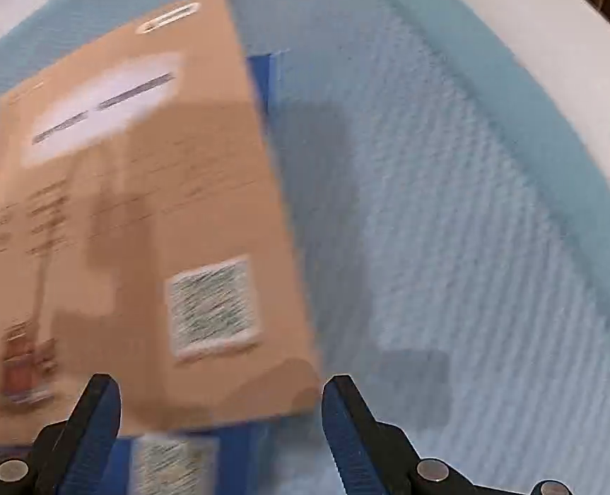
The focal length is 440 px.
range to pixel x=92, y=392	0.092 meters
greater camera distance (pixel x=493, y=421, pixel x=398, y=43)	pixel x=398, y=43
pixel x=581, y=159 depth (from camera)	0.151 meters
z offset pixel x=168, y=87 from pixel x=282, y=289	0.047 meters
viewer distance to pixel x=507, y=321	0.136 meters
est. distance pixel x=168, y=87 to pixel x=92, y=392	0.156 meters
